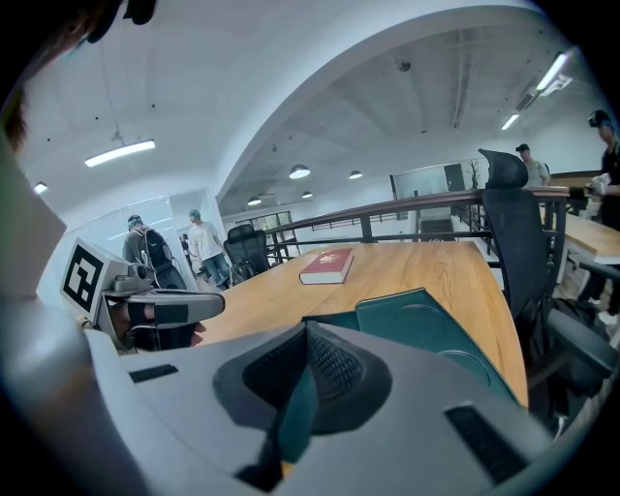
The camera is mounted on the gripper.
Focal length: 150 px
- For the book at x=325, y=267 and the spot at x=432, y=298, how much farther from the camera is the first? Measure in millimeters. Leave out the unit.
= 346
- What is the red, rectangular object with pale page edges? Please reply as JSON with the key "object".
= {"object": "book"}
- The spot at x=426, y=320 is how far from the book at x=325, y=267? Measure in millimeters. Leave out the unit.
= 395
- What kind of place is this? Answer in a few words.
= An indoor office-like space.
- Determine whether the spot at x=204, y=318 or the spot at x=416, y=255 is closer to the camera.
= spot at x=204, y=318
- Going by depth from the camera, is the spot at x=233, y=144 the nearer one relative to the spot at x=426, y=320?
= Nope
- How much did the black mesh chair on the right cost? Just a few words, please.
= Can't tell from the photo.
